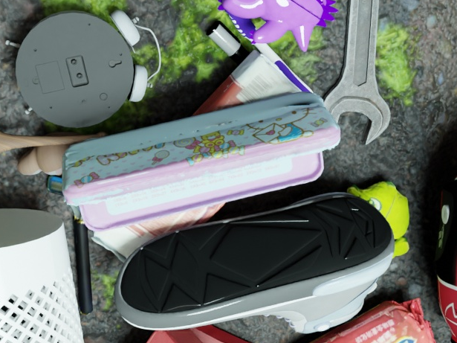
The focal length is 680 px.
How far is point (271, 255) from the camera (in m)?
0.594
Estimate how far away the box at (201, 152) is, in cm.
54.1
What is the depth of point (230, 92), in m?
0.593
